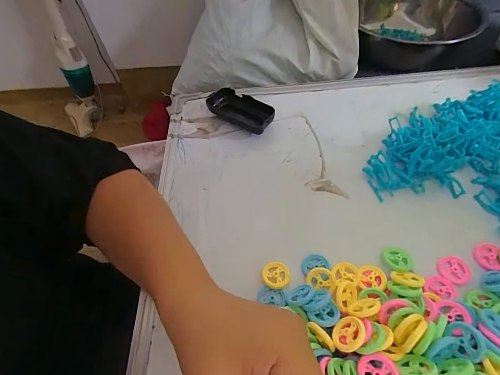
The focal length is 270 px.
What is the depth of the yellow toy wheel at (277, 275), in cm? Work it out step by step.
Endpoints: (261, 275), (289, 275)
Actual size ≈ 3.1 cm
Size in pixels = 289 - 261 = 28 px
Depth = focal length × actual size / size in pixels = 270 × 3.1 / 28 = 29.9 cm
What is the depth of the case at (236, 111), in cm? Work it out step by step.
Endpoints: (208, 95), (270, 124)
Actual size ≈ 10.7 cm
Size in pixels = √((270 - 208)² + (124 - 95)²) = 68 px
Depth = focal length × actual size / size in pixels = 270 × 10.7 / 68 = 42.5 cm
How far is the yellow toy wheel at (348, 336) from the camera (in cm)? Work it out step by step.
Endpoints: (348, 315), (348, 353)
Actual size ≈ 3.2 cm
Size in pixels = 353 - 315 = 38 px
Depth = focal length × actual size / size in pixels = 270 × 3.2 / 38 = 22.7 cm
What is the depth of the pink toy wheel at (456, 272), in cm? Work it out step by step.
Endpoints: (438, 259), (470, 280)
Actual size ≈ 4.0 cm
Size in pixels = √((470 - 438)² + (280 - 259)²) = 38 px
Depth = focal length × actual size / size in pixels = 270 × 4.0 / 38 = 28.4 cm
